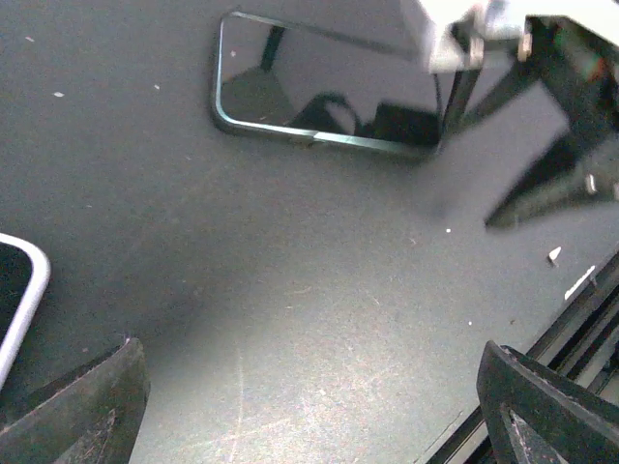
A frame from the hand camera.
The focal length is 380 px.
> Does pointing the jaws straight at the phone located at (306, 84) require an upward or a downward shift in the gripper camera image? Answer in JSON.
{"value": "up"}
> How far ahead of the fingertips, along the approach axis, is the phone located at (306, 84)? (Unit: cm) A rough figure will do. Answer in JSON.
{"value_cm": 18}
